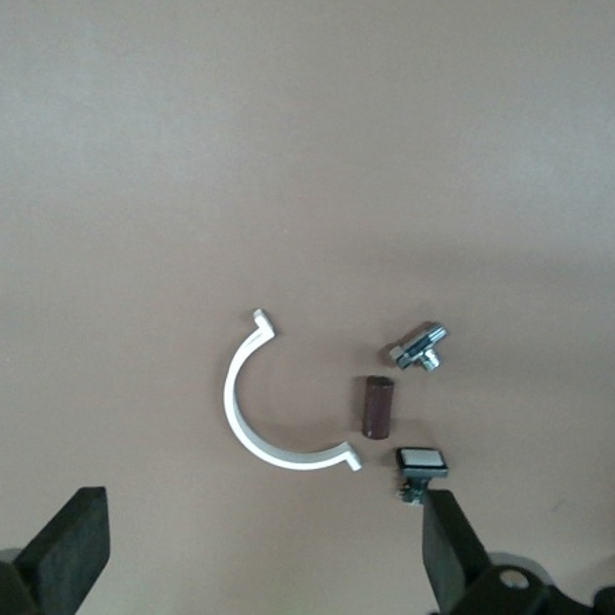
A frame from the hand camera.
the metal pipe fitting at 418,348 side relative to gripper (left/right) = right
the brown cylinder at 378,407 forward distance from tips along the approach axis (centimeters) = 37.8
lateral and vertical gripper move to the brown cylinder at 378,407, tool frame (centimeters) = right: 9.0, down: 6.3
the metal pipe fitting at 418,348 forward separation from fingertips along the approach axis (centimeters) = 37.6
